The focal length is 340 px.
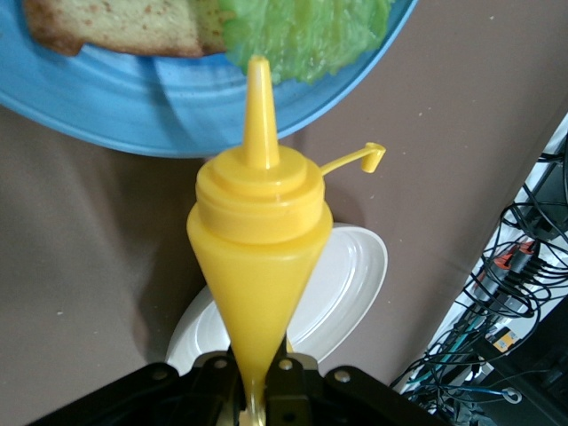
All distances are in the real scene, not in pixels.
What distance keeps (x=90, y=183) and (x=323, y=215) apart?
108 mm

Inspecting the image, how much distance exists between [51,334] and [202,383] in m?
0.126

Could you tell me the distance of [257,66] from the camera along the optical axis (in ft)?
0.284

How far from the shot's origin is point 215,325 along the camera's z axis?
0.245 m

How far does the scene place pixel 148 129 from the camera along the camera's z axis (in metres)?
0.130

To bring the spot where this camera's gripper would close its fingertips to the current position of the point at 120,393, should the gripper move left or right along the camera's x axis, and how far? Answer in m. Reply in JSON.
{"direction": "left", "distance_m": 0.038}

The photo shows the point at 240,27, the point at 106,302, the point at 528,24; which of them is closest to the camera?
the point at 240,27

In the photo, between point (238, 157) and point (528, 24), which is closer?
point (238, 157)

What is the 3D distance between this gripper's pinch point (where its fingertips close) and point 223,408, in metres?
0.070

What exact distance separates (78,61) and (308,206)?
90 mm

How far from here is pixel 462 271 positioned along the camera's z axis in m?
0.541

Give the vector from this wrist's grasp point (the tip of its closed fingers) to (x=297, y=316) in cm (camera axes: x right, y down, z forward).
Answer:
(2.1, 3.3, 14.7)

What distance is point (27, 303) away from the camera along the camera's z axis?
165 mm

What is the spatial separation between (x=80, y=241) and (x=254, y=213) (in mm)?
115

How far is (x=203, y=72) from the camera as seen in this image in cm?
14.1

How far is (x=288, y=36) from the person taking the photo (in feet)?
0.419

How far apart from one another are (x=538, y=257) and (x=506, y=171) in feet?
1.353

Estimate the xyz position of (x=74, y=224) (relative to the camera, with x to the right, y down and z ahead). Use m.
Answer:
(-0.097, 0.005, 0.156)

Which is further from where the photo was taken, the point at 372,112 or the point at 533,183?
the point at 533,183

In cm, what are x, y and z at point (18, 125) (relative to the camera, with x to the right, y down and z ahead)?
(-9.8, -3.2, 12.4)

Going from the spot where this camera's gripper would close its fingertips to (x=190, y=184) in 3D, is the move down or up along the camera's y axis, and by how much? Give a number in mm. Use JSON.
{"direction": "up", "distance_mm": 75}

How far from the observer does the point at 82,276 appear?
0.569 ft

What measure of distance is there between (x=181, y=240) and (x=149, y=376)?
95 millimetres

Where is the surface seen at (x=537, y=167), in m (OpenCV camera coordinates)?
(0.337, -0.063, 0.457)

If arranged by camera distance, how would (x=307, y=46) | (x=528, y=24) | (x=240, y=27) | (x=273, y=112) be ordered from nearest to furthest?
(x=273, y=112) → (x=240, y=27) → (x=307, y=46) → (x=528, y=24)

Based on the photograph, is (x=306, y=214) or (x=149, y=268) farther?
(x=149, y=268)

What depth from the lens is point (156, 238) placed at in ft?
0.606
